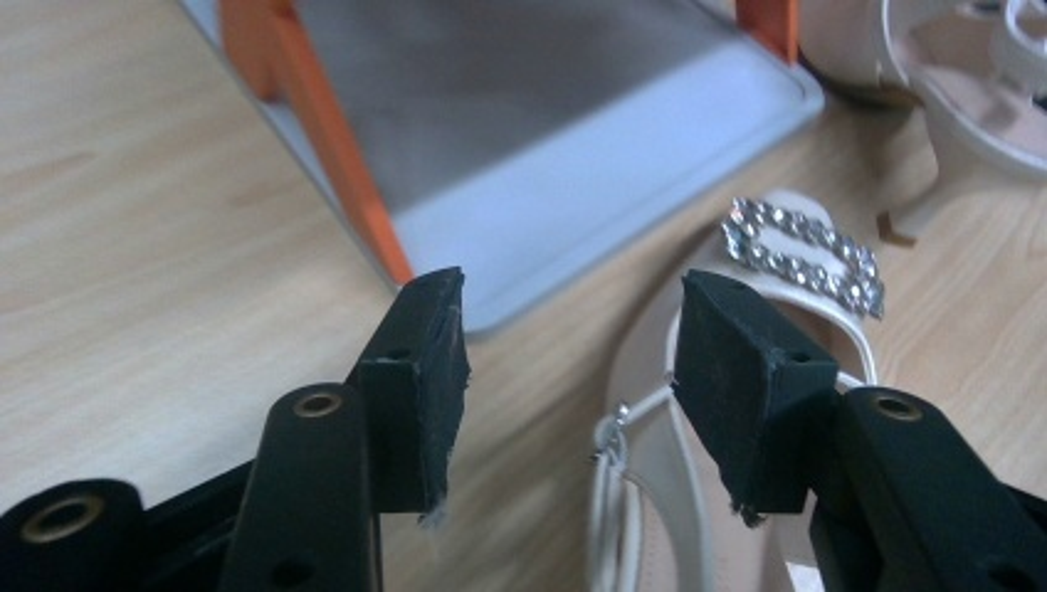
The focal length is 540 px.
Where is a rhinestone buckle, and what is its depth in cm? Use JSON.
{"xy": [853, 289], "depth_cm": 18.1}
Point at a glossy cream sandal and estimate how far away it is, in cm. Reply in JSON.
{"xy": [677, 497], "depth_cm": 14.5}
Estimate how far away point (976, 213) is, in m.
0.26
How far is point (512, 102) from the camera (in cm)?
24.9
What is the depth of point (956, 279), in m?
0.24
